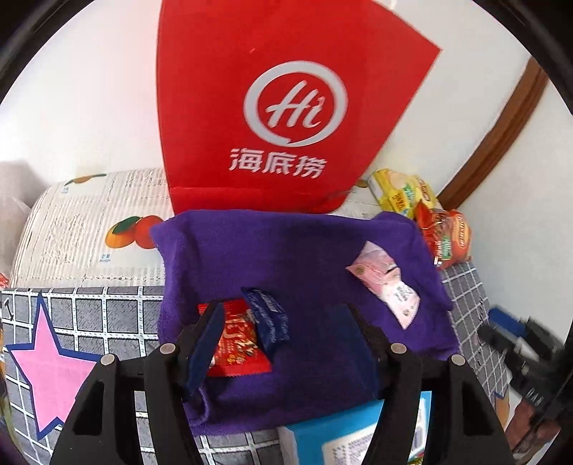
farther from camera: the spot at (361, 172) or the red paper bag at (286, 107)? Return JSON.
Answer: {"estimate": "spot at (361, 172)"}
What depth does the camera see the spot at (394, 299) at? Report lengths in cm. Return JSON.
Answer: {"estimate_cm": 24.6}
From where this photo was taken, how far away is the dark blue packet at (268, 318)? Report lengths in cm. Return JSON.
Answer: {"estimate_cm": 17.9}
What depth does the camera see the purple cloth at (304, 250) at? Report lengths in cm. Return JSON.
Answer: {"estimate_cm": 25.8}
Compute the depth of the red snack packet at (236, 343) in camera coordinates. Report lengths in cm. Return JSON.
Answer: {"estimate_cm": 16.9}
